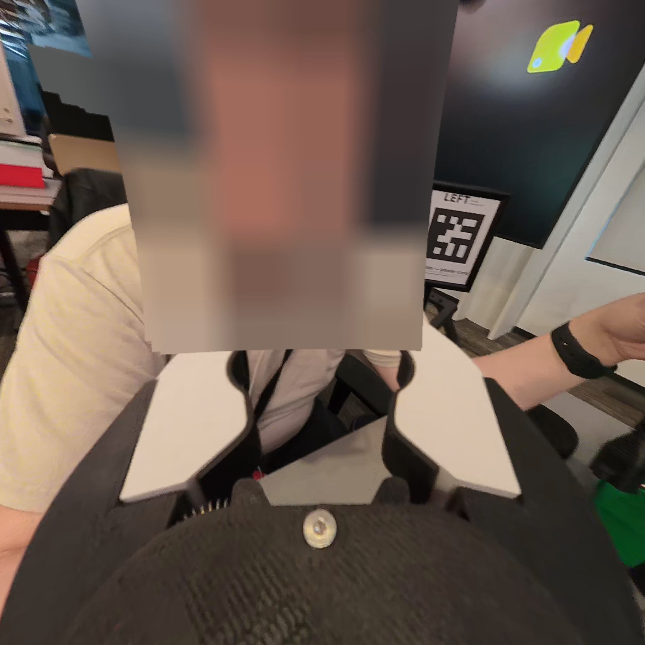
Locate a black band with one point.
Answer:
(578,350)

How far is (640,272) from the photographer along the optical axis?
199.4cm

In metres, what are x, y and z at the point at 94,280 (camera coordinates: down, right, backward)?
(-0.033, -0.184, -0.235)

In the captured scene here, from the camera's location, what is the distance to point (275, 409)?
451 millimetres

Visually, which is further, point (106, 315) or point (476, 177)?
point (476, 177)

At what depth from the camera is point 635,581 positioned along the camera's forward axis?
0.30 meters

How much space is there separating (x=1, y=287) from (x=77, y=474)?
8.822 feet

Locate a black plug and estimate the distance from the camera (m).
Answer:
[628,456], 0.260 m

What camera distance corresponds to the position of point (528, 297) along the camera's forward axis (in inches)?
97.88

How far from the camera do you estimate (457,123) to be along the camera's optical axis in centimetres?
137.5

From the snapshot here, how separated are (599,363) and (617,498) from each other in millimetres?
159

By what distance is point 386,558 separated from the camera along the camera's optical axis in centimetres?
4.5

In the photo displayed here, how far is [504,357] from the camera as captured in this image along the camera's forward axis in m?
0.35

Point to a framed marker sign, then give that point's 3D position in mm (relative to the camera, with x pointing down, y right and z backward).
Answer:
(459, 238), at (-256, 422, -880)

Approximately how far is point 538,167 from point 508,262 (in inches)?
56.28

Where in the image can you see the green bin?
(633, 523)

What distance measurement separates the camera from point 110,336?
9.36 inches

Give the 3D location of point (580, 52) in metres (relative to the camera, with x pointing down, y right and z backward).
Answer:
(-0.953, 0.915, -1.027)

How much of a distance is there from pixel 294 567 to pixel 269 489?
33.5 centimetres

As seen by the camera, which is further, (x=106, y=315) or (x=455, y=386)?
(x=106, y=315)

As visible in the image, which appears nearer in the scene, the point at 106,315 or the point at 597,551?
the point at 597,551
